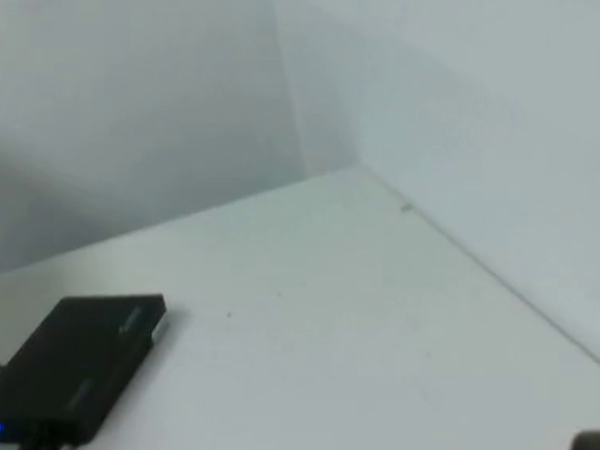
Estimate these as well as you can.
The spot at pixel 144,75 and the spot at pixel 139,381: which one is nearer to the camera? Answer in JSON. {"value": "spot at pixel 139,381"}
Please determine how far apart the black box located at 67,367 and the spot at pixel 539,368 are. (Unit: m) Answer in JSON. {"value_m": 0.405}
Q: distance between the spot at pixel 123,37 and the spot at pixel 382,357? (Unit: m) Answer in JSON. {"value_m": 0.619}
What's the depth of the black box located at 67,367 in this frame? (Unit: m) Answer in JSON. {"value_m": 0.847}
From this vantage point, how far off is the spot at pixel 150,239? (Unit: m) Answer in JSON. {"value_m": 1.110}
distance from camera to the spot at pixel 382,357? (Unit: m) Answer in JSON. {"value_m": 0.815}
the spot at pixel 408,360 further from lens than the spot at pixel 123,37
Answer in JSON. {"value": false}
